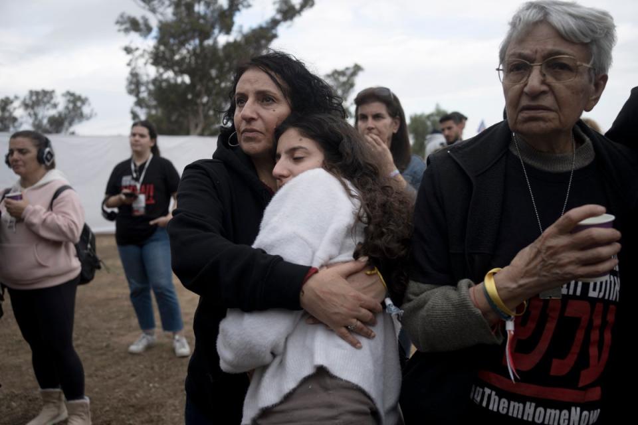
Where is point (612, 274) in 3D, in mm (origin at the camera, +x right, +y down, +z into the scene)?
(901, 191, 1623)

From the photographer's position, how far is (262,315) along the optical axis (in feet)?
5.09

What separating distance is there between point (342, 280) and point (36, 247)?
9.58 feet

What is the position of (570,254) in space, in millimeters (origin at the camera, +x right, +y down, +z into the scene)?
(642, 106, 1349)

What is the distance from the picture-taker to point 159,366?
5.24 metres

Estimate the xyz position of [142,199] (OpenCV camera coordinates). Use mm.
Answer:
(-1788, -131, 5355)

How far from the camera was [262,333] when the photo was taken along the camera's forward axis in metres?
1.52

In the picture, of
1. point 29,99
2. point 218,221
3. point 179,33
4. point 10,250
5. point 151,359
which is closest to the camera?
point 218,221

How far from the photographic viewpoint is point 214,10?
25.9 m

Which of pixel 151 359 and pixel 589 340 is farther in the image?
pixel 151 359

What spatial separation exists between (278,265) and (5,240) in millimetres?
3008

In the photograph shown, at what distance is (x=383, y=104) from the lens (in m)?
3.95

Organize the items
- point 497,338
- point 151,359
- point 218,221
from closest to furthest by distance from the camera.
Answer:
point 497,338 → point 218,221 → point 151,359

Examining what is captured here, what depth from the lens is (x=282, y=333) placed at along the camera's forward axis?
154 centimetres

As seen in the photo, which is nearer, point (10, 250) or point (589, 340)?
point (589, 340)

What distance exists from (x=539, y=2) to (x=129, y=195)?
179 inches

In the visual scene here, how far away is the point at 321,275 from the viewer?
5.15 ft

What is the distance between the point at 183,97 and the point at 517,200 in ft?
89.5

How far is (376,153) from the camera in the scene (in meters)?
2.09

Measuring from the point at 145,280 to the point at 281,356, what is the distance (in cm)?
427

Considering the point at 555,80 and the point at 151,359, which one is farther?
the point at 151,359

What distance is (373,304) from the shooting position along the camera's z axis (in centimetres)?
162

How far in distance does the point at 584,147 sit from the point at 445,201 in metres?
0.52
